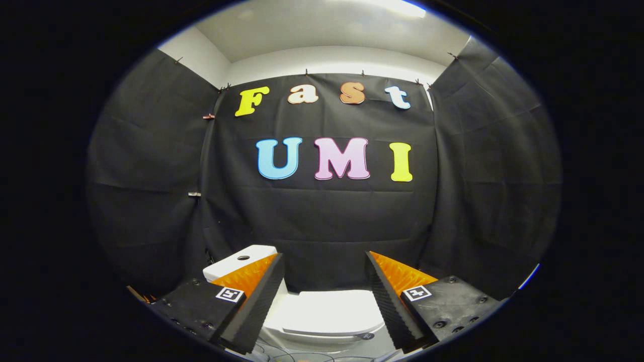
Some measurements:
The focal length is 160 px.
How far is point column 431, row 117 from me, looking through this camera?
1.108 meters
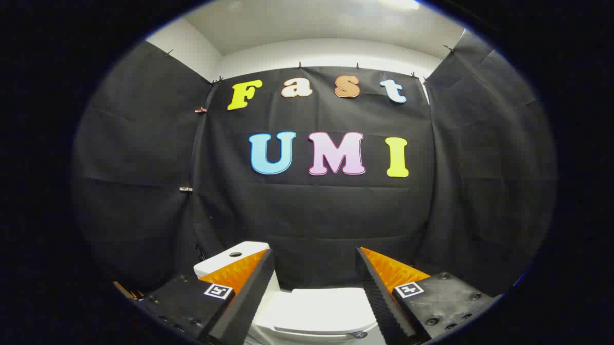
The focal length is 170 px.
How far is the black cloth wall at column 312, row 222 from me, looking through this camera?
0.982 meters
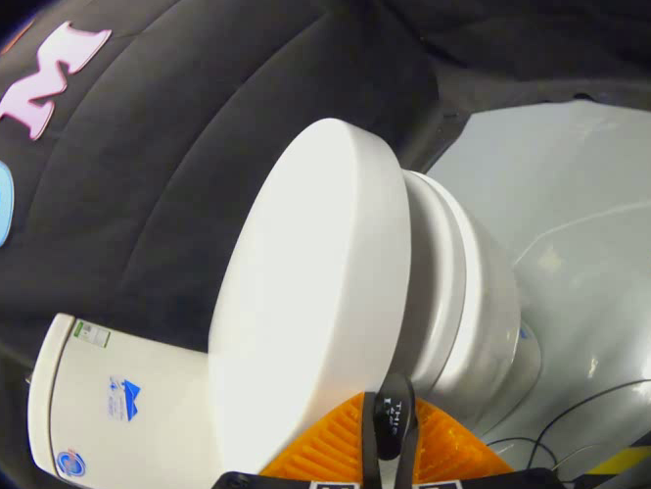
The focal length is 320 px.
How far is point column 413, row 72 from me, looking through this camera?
0.768 meters
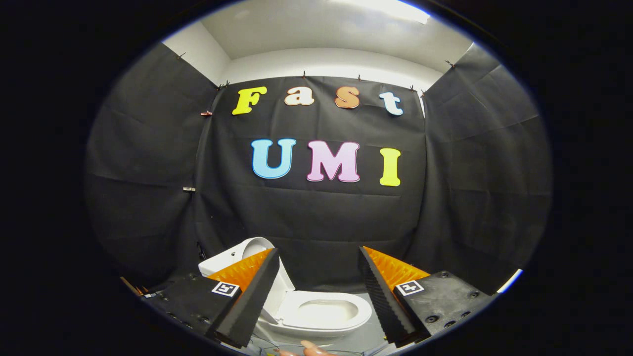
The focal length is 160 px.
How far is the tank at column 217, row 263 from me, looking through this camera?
0.379 meters
